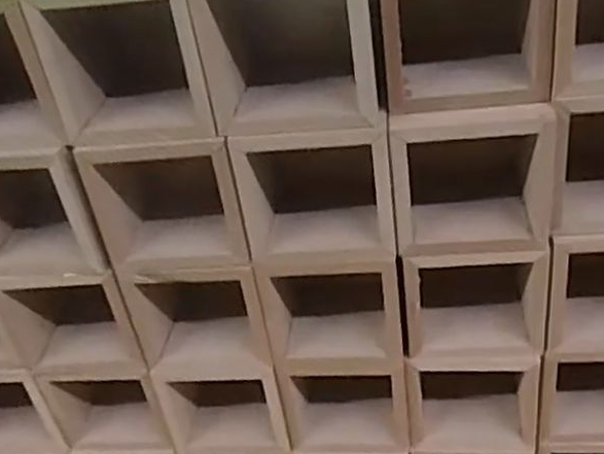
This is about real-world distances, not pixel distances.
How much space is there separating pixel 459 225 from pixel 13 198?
0.668ft

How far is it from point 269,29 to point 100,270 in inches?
4.96

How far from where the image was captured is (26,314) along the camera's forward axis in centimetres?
36.2

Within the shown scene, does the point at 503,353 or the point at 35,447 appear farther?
the point at 35,447

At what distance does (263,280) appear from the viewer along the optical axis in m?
0.318

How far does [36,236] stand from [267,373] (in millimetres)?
131

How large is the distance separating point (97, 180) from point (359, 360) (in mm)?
145

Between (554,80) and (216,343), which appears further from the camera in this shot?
(216,343)

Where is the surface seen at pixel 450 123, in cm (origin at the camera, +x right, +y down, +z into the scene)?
(5.6, -3.9, 27.3)

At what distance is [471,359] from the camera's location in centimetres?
33.5

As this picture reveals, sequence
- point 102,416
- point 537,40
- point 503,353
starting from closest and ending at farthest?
point 537,40 → point 503,353 → point 102,416

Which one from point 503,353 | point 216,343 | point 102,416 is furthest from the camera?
point 102,416

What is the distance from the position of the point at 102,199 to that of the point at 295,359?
11.7 cm

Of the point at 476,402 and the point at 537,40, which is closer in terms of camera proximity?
the point at 537,40

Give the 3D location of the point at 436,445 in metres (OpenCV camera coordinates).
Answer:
(0.069, 0.111, 0.372)

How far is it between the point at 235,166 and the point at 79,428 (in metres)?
0.202

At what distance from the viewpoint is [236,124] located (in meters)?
0.282

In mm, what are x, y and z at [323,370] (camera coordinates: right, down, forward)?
(10, 68, 348)

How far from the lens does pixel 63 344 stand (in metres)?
0.377

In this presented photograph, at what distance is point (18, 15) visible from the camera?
10.33 inches

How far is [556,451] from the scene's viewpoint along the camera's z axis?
0.364 meters

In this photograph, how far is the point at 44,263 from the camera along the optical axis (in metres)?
0.351

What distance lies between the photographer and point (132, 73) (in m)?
0.314
